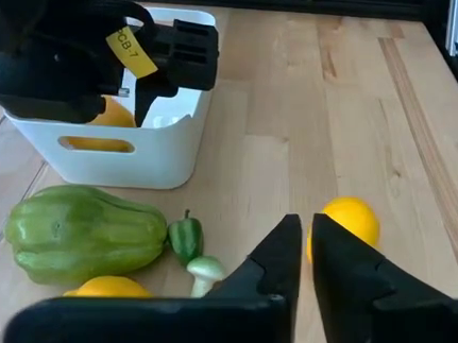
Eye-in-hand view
(1) If the gripper and the fruit at x=85, y=235 were listed in the camera's left-to-right order, would the fruit at x=85, y=235 come last? Return JSON.
Solution: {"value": "no"}
(2) If the fruit at x=85, y=235 were knocked straight sideways toward the farther of the photo's left and right edges, which edge would it head for, right or left? Return JSON.
Solution: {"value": "right"}
